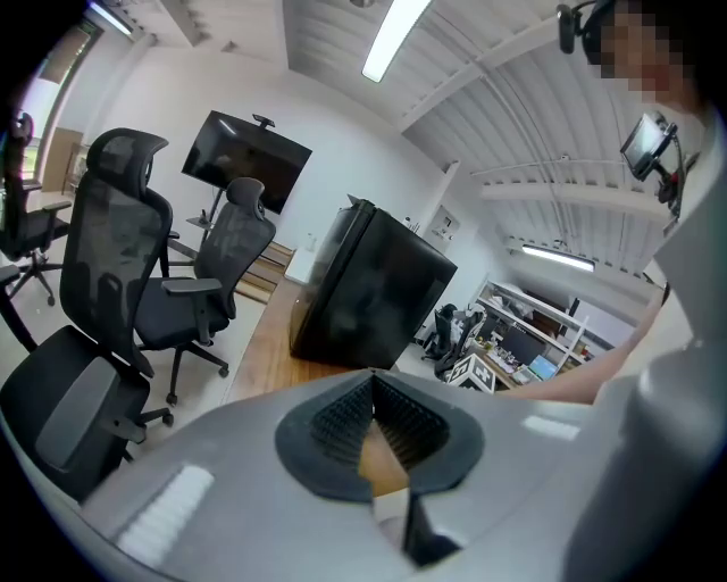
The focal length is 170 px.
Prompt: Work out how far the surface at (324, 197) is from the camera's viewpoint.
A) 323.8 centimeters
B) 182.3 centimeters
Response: B

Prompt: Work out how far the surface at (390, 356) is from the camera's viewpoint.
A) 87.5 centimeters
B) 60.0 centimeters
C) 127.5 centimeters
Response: B

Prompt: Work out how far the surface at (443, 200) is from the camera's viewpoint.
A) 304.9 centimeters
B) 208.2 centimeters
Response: B

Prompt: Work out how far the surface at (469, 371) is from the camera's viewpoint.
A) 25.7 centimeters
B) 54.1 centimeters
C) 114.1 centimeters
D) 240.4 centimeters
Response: A

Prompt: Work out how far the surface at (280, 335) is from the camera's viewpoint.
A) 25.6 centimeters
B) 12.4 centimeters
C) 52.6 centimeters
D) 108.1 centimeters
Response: C

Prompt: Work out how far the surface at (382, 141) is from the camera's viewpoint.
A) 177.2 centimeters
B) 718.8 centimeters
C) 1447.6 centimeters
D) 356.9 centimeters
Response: A

